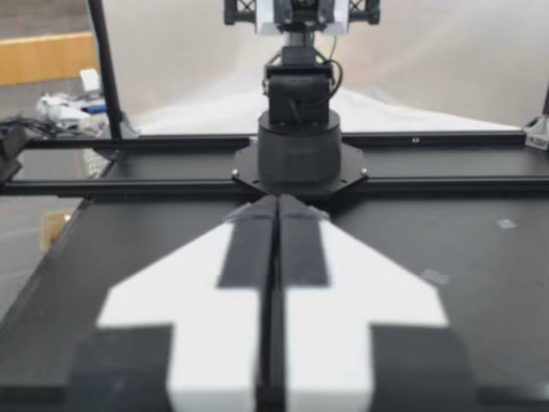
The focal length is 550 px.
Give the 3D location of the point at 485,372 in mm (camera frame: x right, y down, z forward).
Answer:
(196, 146, 501)

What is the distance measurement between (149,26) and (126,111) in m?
0.169

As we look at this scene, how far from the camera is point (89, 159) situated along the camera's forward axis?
0.965m

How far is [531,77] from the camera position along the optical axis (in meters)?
1.024

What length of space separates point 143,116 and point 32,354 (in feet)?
2.104

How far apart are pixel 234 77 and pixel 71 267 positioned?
585 mm

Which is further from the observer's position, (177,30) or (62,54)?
(62,54)

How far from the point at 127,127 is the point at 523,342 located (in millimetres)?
756

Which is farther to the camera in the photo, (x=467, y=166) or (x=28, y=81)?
(x=28, y=81)

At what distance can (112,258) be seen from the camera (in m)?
0.682

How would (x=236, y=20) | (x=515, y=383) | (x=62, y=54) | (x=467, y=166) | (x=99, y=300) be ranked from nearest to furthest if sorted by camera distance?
(x=515, y=383) < (x=99, y=300) < (x=236, y=20) < (x=467, y=166) < (x=62, y=54)

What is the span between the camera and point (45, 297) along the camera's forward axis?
0.616 m

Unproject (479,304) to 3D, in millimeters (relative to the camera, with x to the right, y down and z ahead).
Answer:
(223, 97, 587)

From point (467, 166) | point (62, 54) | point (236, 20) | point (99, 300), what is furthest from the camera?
point (62, 54)

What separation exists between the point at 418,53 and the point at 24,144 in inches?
30.52

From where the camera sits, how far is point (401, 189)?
0.819 metres

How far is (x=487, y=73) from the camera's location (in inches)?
41.61

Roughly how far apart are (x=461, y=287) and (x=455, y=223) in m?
0.145

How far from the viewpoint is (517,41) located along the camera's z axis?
3.317 feet

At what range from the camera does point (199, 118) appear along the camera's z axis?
1.103 m

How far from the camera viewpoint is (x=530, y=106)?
104.2 cm

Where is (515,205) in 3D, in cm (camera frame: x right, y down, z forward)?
(34.8, -1.2, 77.7)

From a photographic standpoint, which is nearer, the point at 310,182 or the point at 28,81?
the point at 310,182
